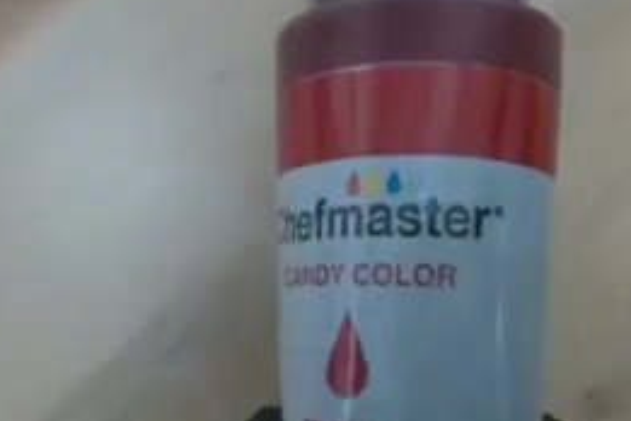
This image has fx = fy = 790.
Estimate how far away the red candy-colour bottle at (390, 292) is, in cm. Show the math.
Real size ≈ 2.8 cm
Endpoints: (279, 292), (547, 292)
Size in pixels = 547 - 279 = 268 px
Distance from the camera = focal length * real size / size in pixels = 790 * 2.8 / 268 = 8.3 cm
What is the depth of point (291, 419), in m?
0.085
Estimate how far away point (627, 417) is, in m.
0.116
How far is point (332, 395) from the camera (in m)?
0.080
